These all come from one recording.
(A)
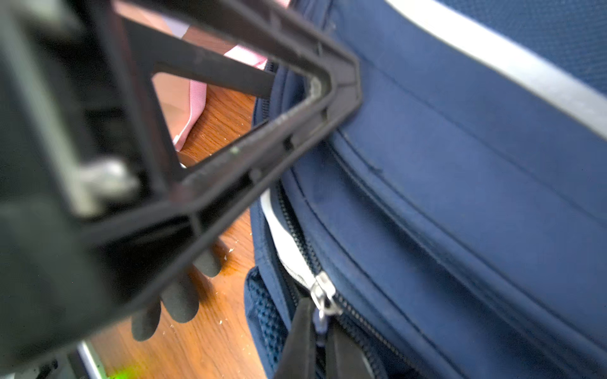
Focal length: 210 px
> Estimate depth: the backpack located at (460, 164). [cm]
around 6.9 cm
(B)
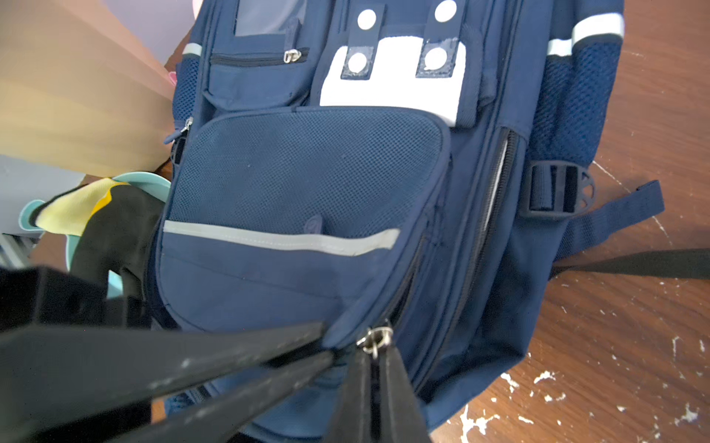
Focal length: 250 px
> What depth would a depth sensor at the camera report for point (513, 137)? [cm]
around 15.5 cm
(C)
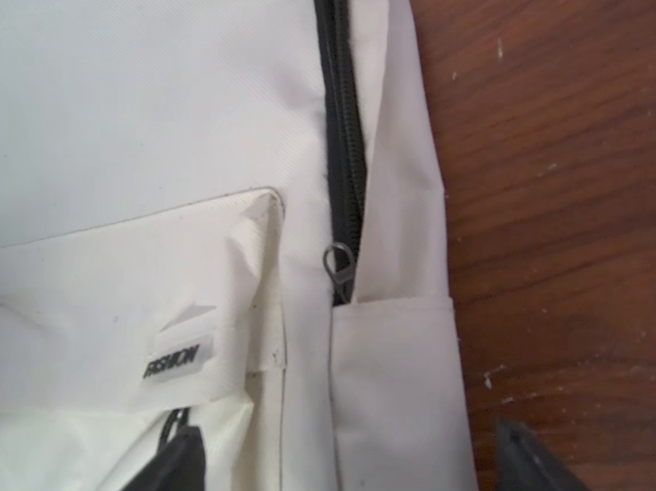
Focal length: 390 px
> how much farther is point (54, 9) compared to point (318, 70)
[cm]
around 5.2 cm
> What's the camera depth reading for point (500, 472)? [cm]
around 9.7 cm
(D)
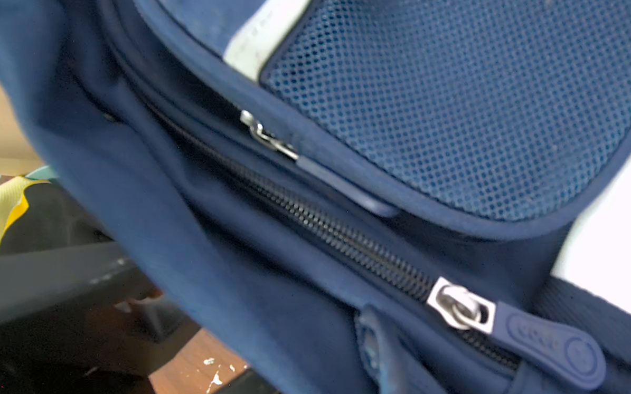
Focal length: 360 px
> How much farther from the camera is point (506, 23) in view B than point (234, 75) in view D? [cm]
6.5 cm
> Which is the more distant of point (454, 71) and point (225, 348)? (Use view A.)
point (225, 348)
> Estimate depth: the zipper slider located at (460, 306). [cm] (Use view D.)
around 9.4 cm
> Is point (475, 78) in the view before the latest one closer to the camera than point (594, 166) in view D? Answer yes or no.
no
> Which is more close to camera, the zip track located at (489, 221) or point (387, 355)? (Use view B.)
point (387, 355)
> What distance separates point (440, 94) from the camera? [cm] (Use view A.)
around 7.5 cm
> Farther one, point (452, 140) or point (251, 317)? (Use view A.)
point (251, 317)
